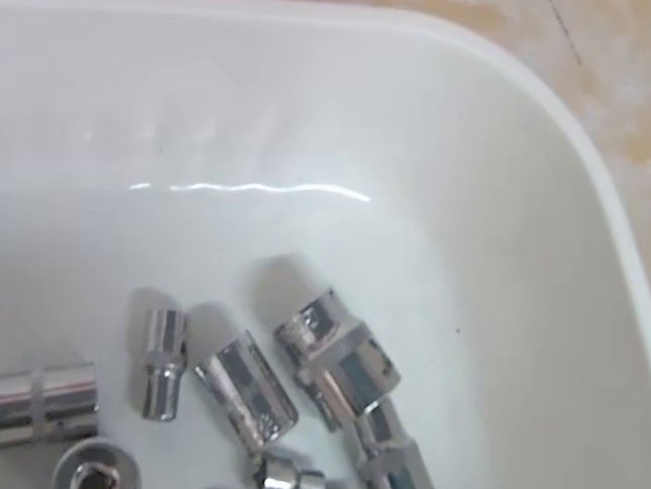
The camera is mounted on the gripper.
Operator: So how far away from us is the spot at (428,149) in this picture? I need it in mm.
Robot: It's 186mm away.
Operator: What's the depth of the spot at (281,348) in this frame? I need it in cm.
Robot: Its depth is about 18.3cm.
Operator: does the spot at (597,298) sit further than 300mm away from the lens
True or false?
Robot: false
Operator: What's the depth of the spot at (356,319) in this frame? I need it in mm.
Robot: It's roughly 181mm from the lens.
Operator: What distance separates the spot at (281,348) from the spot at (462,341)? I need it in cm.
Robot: I get 5.6cm.
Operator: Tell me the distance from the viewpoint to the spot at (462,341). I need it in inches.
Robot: About 8.1in.
